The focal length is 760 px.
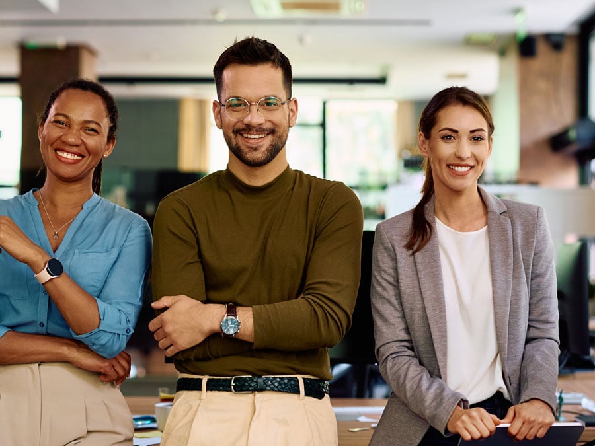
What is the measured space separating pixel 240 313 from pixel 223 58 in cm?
60

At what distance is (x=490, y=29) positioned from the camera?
27.9 ft

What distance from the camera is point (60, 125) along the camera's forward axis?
1828 mm

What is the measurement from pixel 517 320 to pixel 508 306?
0.04 m

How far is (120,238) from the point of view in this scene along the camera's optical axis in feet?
5.91

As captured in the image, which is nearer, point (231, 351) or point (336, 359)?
point (231, 351)

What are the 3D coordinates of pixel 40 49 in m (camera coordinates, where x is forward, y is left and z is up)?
(9.36, 3.19, 2.16)

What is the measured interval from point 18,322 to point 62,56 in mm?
8224

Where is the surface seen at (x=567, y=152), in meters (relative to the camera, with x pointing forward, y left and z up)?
(8.53, -2.95, 0.77)

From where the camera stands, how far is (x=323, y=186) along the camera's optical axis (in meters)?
1.80

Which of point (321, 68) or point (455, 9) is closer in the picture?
point (455, 9)

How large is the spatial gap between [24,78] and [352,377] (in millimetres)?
7135

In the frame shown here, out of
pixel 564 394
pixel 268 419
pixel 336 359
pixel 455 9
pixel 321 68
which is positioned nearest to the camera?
pixel 268 419

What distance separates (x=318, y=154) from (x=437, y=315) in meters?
12.5

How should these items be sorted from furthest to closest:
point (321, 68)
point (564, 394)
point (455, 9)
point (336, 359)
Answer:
1. point (321, 68)
2. point (455, 9)
3. point (564, 394)
4. point (336, 359)

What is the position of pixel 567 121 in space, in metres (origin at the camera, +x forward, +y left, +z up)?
(8.58, -2.97, 1.12)

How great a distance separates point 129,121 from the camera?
13824 millimetres

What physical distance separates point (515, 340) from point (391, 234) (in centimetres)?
37

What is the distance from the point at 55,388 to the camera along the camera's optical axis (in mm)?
1684

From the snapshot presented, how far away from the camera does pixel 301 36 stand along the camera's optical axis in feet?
28.8

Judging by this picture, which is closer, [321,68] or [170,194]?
[170,194]

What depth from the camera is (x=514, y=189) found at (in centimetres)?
614

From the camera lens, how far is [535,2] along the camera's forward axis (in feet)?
24.5
